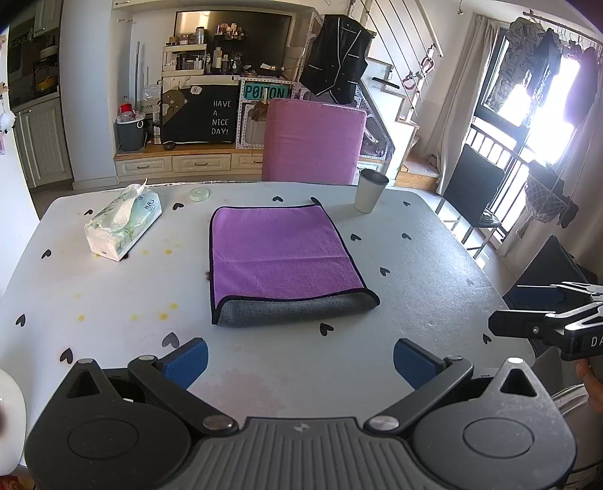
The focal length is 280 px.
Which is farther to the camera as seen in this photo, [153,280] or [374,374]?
[153,280]

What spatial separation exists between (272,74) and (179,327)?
2246 mm

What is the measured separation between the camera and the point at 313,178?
2079mm

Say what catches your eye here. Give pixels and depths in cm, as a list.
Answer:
- pink chair (312,141): 187.4 cm
- small round pale-green lid (199,193): 65.0 cm
- tissue pack (122,225): 45.8 cm
- grey cup (370,190): 68.8 cm
- pale table (414,263): 63.3 cm

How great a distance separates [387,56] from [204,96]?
4.742 ft

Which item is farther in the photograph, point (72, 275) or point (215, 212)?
point (215, 212)

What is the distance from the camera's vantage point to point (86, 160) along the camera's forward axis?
1633 millimetres

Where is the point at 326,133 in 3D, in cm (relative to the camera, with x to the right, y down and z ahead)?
(18.4, -103.0, 186.3)

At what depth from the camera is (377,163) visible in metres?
2.457

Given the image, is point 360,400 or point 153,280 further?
point 153,280

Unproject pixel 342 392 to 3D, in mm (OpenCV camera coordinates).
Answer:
(62, 174, 391)

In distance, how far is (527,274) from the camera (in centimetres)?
97.6

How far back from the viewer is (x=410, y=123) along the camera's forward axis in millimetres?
2143

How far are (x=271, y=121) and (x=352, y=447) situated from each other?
2.006 meters

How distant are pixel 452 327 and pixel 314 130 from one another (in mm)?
1744

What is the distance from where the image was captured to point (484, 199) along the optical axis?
4.990 feet

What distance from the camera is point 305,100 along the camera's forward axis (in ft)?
5.932

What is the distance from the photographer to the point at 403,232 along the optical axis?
2.348 feet
